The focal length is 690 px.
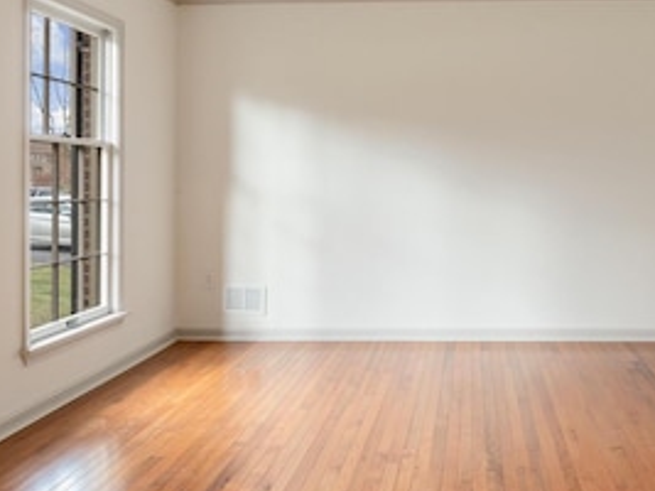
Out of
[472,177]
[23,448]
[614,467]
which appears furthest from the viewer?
[472,177]

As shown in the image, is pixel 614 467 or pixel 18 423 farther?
pixel 18 423

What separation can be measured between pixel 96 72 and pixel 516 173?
302 centimetres

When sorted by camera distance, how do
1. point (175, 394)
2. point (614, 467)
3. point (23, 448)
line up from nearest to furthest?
point (614, 467), point (23, 448), point (175, 394)

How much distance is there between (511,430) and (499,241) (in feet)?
6.62

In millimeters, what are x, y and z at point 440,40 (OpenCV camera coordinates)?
(897, -1599, 5157)

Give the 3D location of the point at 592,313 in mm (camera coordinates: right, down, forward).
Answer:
(2065, 519, 5098)

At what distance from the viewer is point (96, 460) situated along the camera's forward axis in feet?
11.3

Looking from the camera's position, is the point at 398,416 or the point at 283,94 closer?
the point at 398,416

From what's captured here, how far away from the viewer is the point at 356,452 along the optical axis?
10.9 ft

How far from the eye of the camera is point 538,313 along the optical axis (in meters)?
5.18

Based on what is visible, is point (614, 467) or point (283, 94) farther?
point (283, 94)

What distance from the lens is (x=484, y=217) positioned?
5196mm

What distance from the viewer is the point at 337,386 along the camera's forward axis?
4.37m

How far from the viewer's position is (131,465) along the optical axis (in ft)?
11.0

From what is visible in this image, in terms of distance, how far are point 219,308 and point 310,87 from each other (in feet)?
6.16

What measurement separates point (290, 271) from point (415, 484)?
2.80 m

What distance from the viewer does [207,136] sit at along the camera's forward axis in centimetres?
558

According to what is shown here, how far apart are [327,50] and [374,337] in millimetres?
2270

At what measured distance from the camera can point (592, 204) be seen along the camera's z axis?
502 centimetres

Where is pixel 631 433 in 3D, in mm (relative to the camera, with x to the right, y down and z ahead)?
(1536, 938, 3322)

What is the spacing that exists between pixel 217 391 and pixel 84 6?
242 cm

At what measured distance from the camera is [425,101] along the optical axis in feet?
17.1
